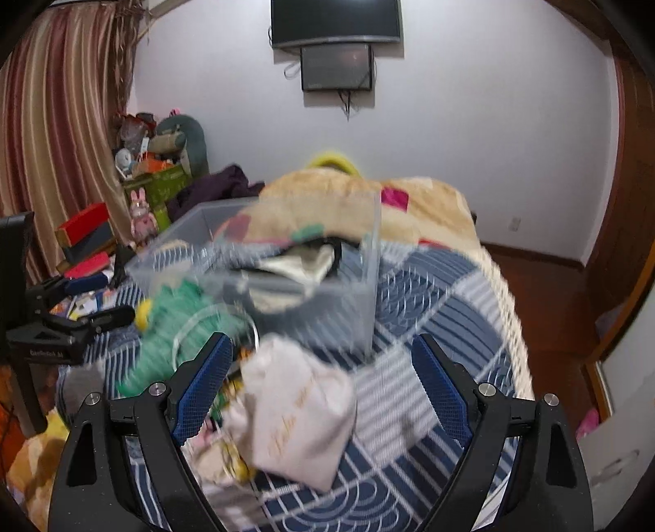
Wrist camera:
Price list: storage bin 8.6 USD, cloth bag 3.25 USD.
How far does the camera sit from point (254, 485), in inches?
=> 4.4
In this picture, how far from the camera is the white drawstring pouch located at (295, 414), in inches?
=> 4.8
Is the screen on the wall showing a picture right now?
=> No, the screen is dark.
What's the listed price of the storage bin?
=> 8.6 USD
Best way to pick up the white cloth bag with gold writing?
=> Pinch a fabric fold, lift gently
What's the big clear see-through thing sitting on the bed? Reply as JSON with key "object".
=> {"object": "plastic storage bin"}
